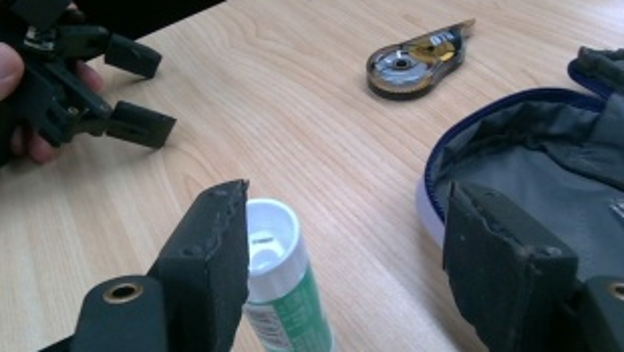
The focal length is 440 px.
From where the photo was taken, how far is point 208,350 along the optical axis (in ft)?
0.237

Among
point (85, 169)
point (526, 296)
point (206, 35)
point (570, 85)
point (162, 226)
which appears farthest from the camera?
point (206, 35)

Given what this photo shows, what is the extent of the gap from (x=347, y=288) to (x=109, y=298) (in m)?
0.153

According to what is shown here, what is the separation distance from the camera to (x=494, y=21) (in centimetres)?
34.4

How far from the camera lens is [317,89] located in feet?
1.047

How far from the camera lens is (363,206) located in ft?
0.784

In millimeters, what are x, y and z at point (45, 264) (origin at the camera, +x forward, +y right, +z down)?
(248, -153, 51)

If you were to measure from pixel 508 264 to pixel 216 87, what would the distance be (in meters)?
0.301

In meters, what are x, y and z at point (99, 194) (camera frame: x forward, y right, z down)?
(0.281, -0.137, 0.012)

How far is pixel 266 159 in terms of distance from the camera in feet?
0.907

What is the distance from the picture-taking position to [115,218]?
0.865 feet

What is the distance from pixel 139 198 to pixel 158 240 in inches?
1.58

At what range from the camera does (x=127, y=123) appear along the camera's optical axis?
0.276 meters

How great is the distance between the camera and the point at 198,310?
2.79 inches

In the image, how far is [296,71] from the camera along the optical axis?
0.340 meters

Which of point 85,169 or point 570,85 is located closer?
point 570,85

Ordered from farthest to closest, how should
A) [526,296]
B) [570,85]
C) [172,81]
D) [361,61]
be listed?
[172,81]
[361,61]
[570,85]
[526,296]

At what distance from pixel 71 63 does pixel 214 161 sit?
13.8 cm

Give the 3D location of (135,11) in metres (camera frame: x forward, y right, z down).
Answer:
(0.503, -0.202, -0.189)

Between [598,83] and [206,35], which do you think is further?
[206,35]

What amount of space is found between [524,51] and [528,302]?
0.288 metres

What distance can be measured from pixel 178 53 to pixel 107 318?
1.200ft

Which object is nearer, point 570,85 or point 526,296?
point 526,296
